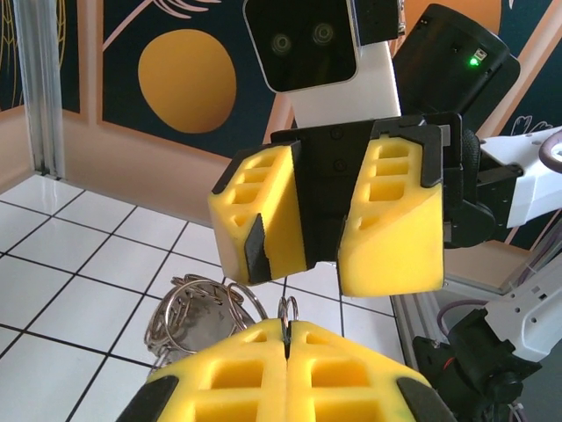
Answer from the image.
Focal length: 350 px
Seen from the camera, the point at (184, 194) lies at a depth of 0.727 metres.
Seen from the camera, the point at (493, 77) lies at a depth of 0.205 metres.
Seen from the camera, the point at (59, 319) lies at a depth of 0.425 metres.
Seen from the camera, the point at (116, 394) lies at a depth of 0.374 metres.
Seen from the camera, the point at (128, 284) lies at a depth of 0.499 metres.
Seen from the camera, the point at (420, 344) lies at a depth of 0.550 metres.
